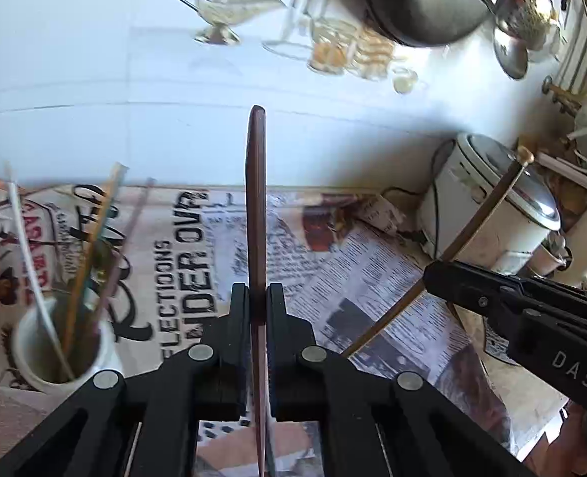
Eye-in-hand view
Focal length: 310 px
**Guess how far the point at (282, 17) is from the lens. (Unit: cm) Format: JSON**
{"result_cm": 28.0}

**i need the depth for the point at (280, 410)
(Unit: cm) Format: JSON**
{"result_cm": 6.8}

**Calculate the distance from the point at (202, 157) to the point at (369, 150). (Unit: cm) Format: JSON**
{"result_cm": 26.5}

